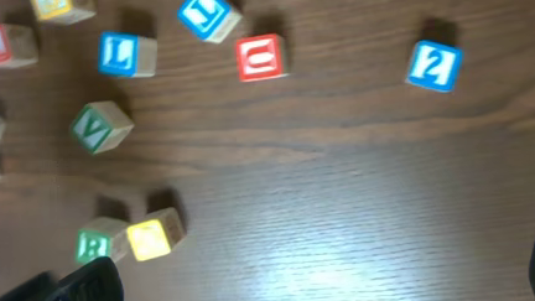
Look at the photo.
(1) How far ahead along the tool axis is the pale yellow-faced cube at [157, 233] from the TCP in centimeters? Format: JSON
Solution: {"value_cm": 18.5}
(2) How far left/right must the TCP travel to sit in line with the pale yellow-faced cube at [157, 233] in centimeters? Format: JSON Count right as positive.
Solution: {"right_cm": -12.4}
